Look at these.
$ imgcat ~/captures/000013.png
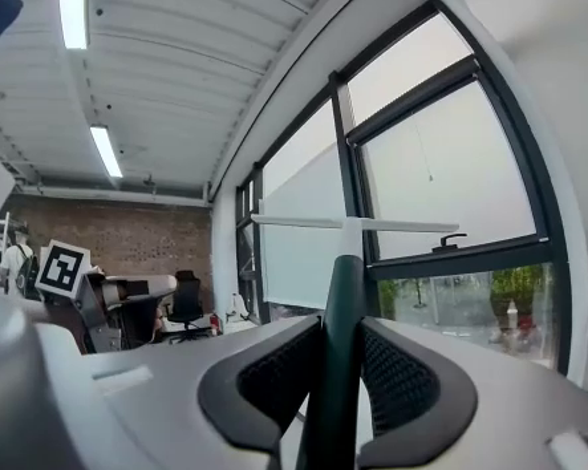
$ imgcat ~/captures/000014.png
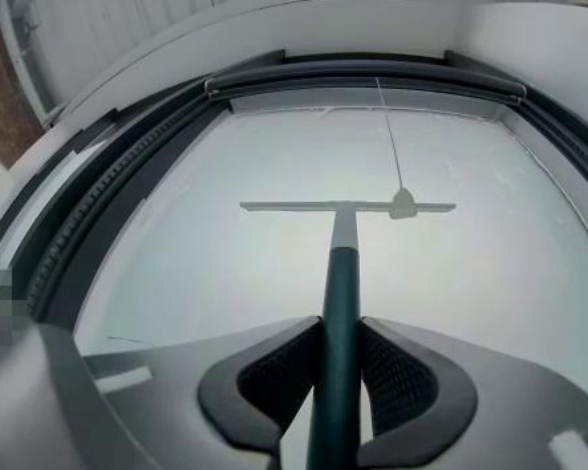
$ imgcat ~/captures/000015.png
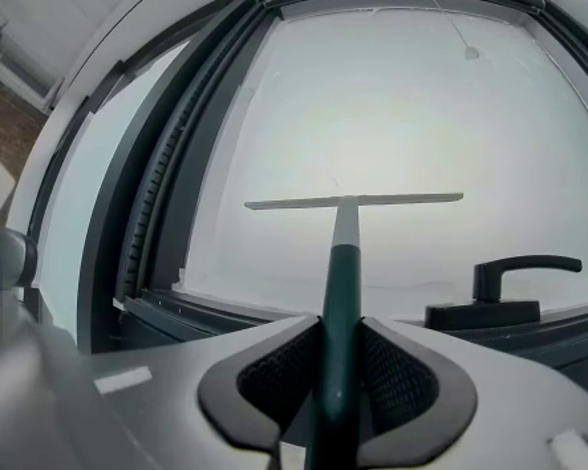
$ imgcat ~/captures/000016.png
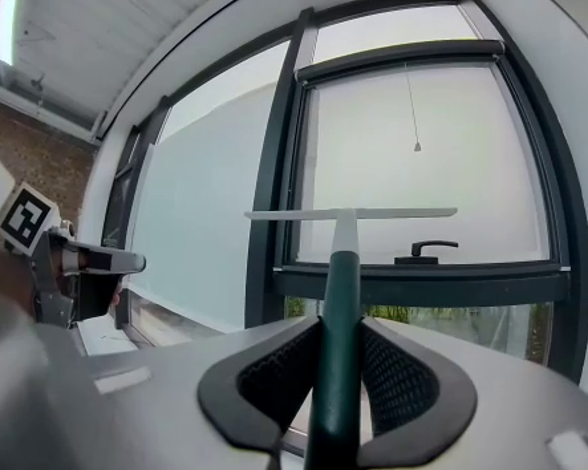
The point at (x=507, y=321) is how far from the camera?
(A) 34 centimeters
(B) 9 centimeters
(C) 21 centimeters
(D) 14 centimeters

A

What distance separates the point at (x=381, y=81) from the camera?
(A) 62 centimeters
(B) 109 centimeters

A

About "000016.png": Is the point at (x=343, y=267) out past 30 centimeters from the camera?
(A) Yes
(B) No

B

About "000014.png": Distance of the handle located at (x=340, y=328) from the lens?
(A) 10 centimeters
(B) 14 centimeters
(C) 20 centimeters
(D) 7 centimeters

A

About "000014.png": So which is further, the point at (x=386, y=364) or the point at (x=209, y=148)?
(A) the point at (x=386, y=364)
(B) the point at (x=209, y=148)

B

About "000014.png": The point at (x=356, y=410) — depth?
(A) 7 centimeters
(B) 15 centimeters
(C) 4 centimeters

A

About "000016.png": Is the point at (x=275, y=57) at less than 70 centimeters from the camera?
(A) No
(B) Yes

A

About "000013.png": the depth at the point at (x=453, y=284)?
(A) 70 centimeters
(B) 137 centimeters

A

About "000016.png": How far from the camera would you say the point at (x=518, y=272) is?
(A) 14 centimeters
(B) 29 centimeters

B

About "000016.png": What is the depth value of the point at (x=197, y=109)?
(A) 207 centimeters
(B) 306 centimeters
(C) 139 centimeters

C

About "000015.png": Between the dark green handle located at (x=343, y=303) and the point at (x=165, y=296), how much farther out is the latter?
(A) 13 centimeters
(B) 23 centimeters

A

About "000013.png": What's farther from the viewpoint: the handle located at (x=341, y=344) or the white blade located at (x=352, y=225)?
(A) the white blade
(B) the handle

A

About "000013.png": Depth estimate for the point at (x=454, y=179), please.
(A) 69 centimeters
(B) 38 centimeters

A

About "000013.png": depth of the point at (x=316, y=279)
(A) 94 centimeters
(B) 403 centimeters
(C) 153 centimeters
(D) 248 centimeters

C

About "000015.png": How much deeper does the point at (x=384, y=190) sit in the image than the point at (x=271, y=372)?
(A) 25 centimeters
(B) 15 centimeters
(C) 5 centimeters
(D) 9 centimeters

B

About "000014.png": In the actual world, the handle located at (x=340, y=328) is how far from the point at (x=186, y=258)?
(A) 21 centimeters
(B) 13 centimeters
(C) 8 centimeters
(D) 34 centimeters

A

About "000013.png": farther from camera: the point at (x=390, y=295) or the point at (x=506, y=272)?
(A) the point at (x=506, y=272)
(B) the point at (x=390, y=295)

B

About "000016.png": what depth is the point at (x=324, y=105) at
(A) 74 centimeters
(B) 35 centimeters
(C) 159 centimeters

A

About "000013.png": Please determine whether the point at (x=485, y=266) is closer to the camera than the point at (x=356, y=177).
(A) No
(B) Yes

B

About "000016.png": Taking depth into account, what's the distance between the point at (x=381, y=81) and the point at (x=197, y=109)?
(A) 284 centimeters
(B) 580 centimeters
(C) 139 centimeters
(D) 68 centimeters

C

